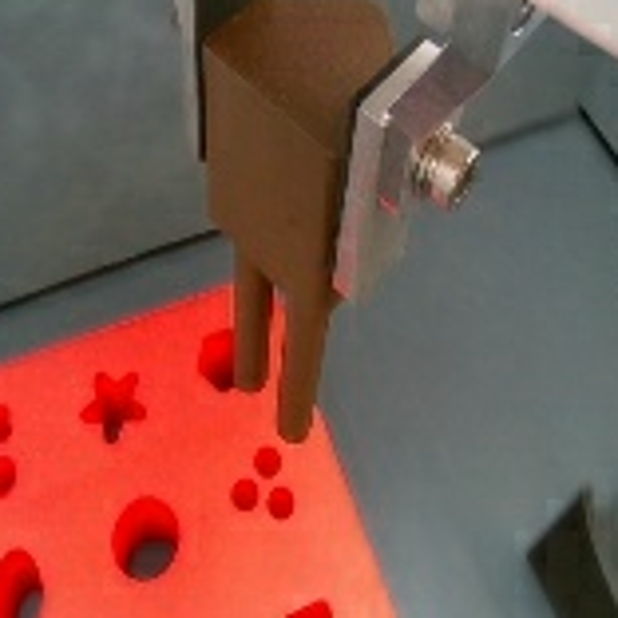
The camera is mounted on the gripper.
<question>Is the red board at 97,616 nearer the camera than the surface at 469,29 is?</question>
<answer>No.</answer>
